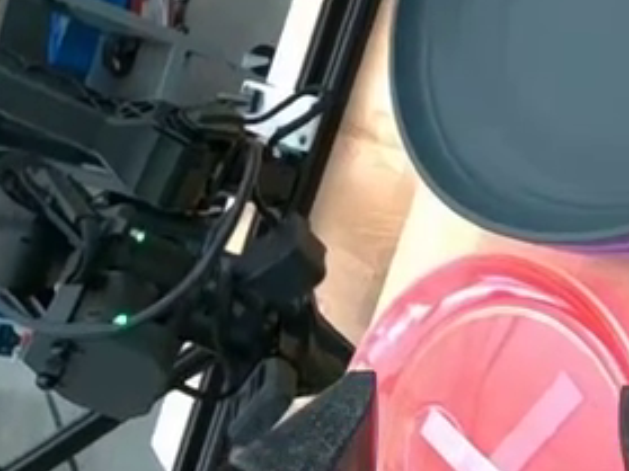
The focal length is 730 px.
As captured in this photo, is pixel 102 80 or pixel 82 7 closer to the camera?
pixel 82 7

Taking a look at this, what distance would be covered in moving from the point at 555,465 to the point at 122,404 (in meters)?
0.279

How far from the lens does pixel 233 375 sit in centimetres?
47.2

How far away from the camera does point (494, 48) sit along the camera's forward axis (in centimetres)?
24.3

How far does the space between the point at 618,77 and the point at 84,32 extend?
324.6 centimetres

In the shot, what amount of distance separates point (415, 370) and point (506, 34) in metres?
0.128

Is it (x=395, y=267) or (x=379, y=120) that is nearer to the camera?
(x=395, y=267)

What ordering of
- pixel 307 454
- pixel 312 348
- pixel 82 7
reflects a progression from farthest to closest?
pixel 82 7
pixel 312 348
pixel 307 454

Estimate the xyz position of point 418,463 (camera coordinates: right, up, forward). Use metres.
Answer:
(0.039, -0.085, 0.268)

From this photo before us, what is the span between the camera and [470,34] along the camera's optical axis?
25.1 centimetres

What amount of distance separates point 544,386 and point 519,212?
2.37 inches

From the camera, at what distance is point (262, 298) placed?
1.559ft

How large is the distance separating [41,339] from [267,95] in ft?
1.322

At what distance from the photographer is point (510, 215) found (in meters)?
0.206

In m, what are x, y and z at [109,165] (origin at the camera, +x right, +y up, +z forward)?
(-0.162, 0.055, 0.619)

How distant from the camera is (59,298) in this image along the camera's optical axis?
1.375 feet

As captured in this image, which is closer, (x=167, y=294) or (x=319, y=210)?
(x=167, y=294)

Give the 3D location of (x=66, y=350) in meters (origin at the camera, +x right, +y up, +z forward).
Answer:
(-0.131, -0.062, 0.410)

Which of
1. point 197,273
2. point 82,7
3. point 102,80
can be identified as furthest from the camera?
point 102,80

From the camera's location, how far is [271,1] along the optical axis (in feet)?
9.468

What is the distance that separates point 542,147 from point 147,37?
8.346ft

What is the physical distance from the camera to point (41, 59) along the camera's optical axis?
128.45 inches

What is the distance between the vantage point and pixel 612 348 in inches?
8.03
